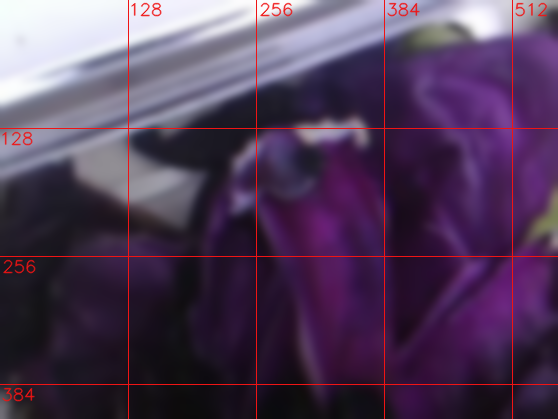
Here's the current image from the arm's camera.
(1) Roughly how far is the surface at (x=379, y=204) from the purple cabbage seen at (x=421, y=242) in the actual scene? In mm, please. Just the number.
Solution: 10
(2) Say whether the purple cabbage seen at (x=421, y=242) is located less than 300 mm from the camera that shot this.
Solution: yes
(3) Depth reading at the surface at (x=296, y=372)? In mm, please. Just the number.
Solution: 119
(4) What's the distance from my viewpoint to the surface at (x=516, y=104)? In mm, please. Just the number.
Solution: 127
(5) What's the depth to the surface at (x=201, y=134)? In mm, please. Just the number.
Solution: 129
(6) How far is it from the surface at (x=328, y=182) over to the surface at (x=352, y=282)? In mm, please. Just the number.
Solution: 14
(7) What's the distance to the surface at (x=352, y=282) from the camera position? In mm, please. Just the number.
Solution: 119
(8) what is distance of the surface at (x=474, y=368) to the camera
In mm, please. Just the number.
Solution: 130
